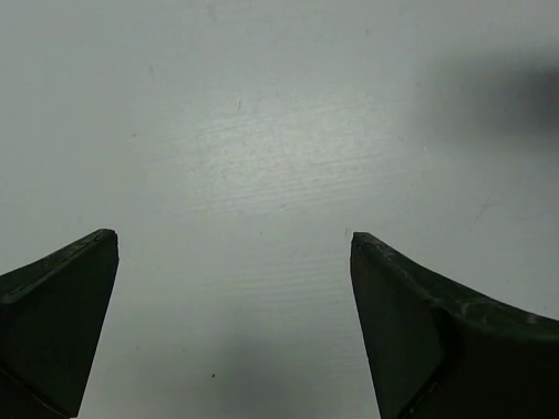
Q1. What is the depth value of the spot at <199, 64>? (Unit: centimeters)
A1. I'd estimate 32.3 centimeters.

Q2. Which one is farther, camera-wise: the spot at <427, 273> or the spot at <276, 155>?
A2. My answer is the spot at <276, 155>.

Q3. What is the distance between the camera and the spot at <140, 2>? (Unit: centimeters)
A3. I'd say 32.6 centimeters.

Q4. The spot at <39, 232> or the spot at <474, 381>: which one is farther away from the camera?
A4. The more distant is the spot at <39, 232>.

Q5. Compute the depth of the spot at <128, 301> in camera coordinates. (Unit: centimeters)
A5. Its depth is about 31.1 centimeters.

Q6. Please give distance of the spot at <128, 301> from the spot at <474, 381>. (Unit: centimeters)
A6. Around 28.1 centimeters, point to point.

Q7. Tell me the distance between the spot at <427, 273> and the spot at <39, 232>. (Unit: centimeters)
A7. The distance is about 29.8 centimeters.

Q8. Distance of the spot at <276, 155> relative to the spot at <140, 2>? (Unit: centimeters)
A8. approx 16.2 centimeters

